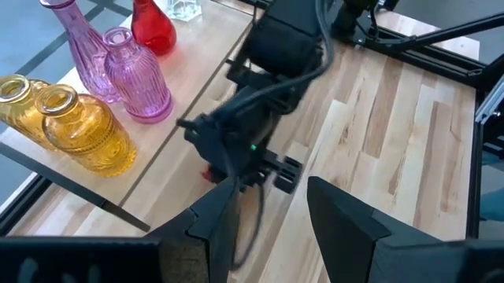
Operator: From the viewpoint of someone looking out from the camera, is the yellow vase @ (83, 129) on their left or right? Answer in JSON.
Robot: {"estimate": "left"}
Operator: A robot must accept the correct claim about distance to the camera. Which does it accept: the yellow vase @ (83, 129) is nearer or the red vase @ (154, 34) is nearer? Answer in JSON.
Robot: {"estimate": "the yellow vase is nearer"}
